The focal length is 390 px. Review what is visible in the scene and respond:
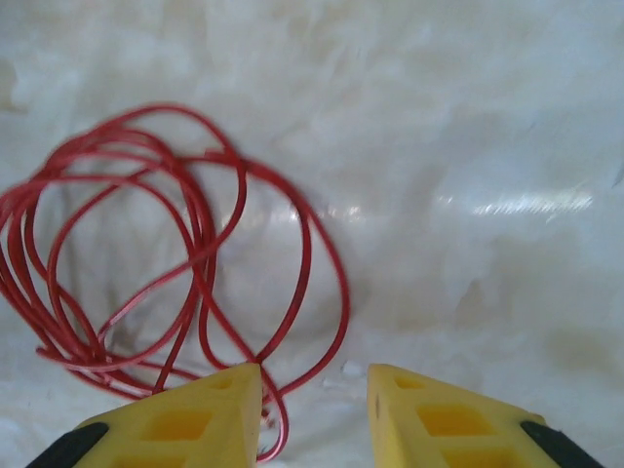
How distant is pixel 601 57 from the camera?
0.128 meters

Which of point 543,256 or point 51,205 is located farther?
point 51,205

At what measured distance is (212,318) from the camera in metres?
0.167

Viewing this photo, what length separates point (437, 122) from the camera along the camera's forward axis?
0.461 feet

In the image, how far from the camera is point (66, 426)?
0.618ft

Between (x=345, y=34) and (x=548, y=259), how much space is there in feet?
0.367

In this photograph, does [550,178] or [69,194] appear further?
[69,194]

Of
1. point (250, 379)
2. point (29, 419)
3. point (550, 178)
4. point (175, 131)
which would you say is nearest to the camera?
point (250, 379)

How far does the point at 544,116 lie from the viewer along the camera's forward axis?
13.3 cm

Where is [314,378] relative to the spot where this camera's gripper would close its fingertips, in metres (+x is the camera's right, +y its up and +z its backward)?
(0.000, -0.023, -0.066)

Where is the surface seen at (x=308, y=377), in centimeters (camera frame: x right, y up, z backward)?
(-0.2, -5.8, -15.9)

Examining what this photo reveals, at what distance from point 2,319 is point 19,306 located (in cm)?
2.8

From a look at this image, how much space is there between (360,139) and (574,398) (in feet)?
0.408

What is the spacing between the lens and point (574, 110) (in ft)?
0.430

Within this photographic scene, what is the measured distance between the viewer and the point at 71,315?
181 mm

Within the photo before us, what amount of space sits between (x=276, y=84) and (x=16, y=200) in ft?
0.425

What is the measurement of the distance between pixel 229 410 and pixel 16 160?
18.2 cm

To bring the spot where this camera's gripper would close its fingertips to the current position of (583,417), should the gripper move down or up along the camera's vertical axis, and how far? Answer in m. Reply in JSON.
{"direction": "down", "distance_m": 0.031}

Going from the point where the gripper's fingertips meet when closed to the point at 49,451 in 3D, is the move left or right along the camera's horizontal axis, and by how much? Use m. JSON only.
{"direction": "left", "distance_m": 0.041}

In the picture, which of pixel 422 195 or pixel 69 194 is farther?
pixel 69 194

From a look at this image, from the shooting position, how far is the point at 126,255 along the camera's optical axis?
0.173 metres

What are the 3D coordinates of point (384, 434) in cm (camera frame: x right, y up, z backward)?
(1.4, -3.9, -7.6)

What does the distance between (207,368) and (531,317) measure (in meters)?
0.134

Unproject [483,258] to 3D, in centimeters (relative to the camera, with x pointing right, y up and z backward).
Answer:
(6.3, -0.8, -14.2)

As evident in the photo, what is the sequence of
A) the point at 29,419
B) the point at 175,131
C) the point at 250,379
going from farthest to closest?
the point at 29,419
the point at 175,131
the point at 250,379

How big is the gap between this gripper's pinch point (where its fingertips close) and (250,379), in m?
0.020

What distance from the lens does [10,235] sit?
0.565 ft
